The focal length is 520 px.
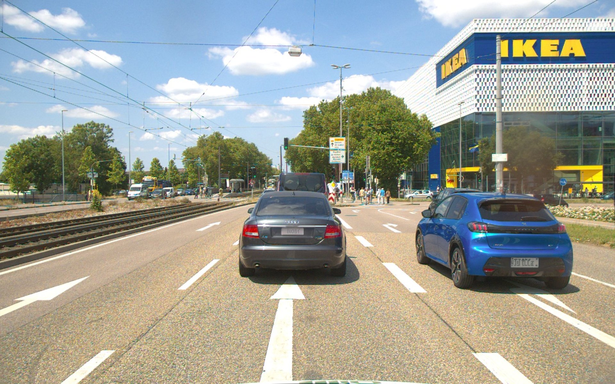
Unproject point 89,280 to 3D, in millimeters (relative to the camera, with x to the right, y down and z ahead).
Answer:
(-3652, 1434, 8452)

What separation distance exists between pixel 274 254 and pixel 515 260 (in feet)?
11.4

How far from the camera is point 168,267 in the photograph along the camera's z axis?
9918mm

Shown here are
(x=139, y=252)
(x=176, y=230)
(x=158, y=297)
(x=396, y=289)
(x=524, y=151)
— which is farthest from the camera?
(x=524, y=151)

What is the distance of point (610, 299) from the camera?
7292 mm

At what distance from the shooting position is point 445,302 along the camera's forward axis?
6.98 m

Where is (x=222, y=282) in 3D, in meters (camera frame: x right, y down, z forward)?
(-1.46, 1.43, 8.33)

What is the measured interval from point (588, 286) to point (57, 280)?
8.27 meters

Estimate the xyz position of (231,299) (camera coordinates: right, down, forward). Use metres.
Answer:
(-1.14, 1.49, 7.27)

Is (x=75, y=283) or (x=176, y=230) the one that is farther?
(x=176, y=230)

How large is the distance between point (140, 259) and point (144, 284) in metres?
2.90

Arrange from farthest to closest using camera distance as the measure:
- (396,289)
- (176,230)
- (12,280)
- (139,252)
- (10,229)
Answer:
(10,229), (176,230), (139,252), (12,280), (396,289)

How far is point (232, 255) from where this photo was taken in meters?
11.5

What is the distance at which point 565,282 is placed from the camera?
7207mm

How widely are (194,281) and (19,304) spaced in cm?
252

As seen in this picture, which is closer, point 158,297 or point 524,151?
point 158,297

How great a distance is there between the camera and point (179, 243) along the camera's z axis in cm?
1395

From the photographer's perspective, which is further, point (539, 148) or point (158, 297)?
point (539, 148)

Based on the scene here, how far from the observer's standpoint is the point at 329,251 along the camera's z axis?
812 centimetres

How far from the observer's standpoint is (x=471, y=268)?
7628 mm

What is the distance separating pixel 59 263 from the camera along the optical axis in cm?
1039

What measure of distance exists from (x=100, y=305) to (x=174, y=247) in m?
6.45

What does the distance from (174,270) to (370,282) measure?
3.60 metres
